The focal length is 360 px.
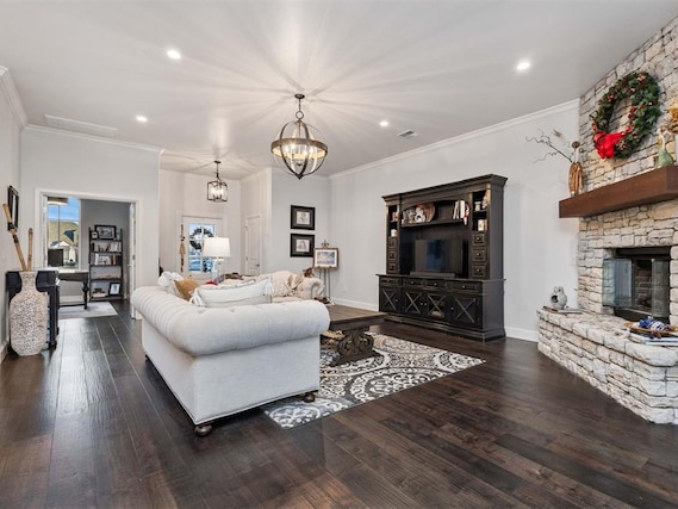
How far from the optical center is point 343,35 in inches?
121

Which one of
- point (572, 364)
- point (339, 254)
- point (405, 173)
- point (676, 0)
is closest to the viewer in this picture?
point (676, 0)

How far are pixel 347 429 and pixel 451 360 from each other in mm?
1876

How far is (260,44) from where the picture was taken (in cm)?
323

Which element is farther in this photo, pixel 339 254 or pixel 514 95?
pixel 339 254

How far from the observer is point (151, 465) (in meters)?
2.02

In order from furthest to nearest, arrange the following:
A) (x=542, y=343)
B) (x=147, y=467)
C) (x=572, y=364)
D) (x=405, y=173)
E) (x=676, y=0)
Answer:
(x=405, y=173)
(x=542, y=343)
(x=572, y=364)
(x=676, y=0)
(x=147, y=467)

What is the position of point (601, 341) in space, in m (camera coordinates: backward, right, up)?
(-3.00, 2.23, -0.74)

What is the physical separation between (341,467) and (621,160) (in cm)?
383

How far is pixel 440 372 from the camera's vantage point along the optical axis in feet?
11.5

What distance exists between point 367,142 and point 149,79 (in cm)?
319

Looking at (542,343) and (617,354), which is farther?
(542,343)

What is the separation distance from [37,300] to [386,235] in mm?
4875

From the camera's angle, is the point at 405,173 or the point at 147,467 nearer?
the point at 147,467

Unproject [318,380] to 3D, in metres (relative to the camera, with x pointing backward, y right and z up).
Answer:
(-2.88, -0.15, -1.00)

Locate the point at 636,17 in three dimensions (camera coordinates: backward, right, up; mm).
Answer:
(-2798, 2377, 1890)

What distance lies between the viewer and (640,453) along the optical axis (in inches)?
80.8

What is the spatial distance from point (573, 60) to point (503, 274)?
8.90 feet

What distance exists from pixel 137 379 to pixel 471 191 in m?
4.52

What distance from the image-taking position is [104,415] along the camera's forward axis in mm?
2653

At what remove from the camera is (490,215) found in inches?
191

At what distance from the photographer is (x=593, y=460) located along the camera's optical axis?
78.2 inches

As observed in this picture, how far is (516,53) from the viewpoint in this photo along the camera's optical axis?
10.8ft
